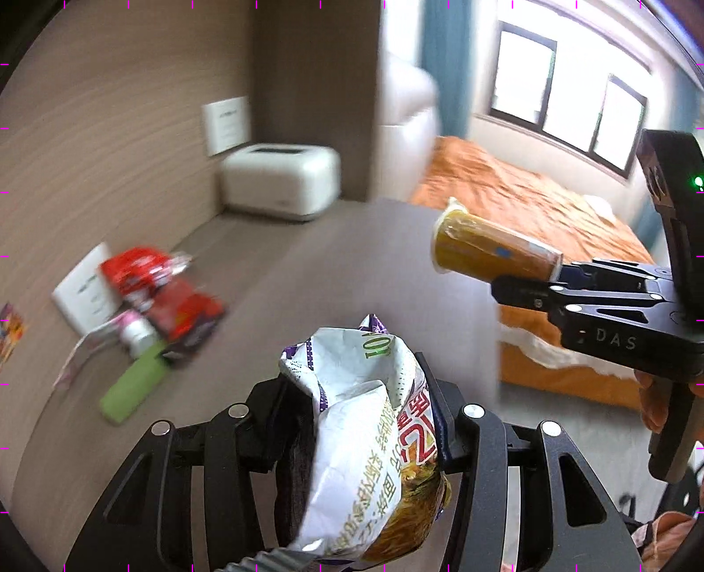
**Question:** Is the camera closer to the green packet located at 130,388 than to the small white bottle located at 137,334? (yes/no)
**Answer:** Yes

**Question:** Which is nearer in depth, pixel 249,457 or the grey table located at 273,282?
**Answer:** Pixel 249,457

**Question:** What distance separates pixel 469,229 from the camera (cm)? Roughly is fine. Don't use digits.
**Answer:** Sixteen centimetres

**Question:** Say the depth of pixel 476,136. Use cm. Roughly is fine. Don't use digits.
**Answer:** One hundred ninety-four centimetres

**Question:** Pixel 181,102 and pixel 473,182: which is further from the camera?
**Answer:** Pixel 473,182

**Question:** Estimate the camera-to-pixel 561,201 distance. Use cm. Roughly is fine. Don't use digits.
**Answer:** One hundred thirty-seven centimetres

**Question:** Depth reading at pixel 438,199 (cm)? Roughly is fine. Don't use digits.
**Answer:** One hundred eight centimetres

